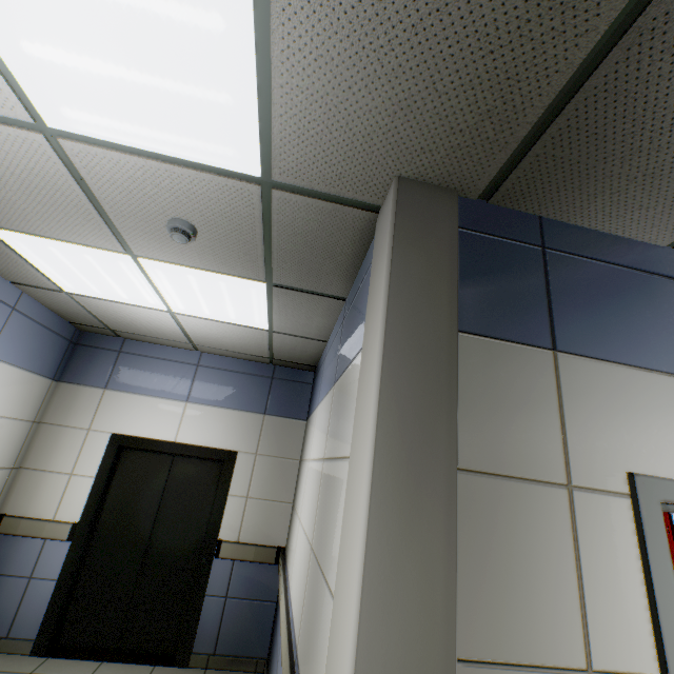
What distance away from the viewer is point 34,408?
12.6 feet

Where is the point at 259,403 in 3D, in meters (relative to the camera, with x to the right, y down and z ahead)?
(-1.03, 0.89, 4.48)

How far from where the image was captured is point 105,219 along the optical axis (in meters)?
2.11

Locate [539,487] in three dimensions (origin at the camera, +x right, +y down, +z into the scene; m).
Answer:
(0.69, 0.51, 1.15)

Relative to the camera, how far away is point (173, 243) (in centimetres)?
223

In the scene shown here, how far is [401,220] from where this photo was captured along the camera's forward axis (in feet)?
4.62

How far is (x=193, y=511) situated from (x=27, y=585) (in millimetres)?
1633

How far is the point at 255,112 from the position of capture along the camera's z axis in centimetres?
131

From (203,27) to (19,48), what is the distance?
73cm

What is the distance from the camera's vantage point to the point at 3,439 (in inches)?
138

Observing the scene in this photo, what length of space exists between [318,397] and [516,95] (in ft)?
9.14

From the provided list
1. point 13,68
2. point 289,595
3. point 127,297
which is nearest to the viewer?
point 13,68

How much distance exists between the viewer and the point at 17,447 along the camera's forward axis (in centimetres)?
371

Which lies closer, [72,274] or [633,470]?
[633,470]

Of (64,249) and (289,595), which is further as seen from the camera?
(289,595)

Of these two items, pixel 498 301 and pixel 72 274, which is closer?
pixel 498 301

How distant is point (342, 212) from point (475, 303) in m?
0.83

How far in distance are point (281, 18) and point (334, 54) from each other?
181 mm

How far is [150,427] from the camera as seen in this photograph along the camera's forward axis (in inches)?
164

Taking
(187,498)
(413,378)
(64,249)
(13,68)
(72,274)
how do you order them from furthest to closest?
(187,498)
(72,274)
(64,249)
(13,68)
(413,378)

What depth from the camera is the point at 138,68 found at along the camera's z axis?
122cm

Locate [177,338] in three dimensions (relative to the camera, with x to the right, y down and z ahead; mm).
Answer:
(-1966, 19, 4152)

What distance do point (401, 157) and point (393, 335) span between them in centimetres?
77
